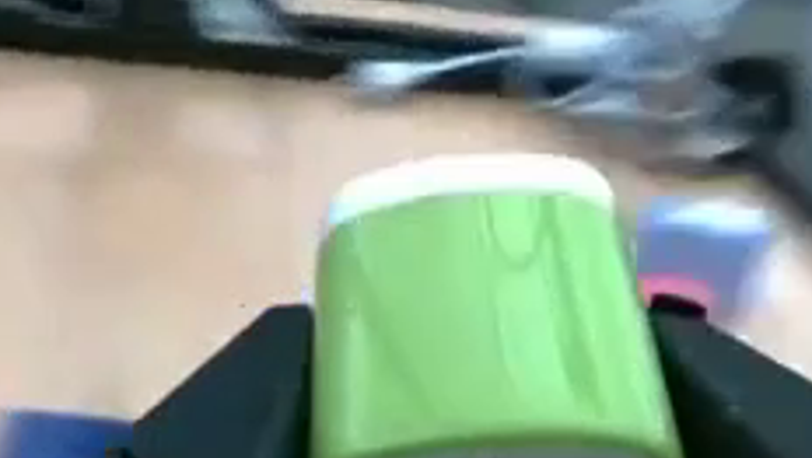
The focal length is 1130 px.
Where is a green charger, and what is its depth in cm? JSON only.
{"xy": [488, 410], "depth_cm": 7.9}
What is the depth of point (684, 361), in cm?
9.0
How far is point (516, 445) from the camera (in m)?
0.078
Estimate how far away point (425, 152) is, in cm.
64.7
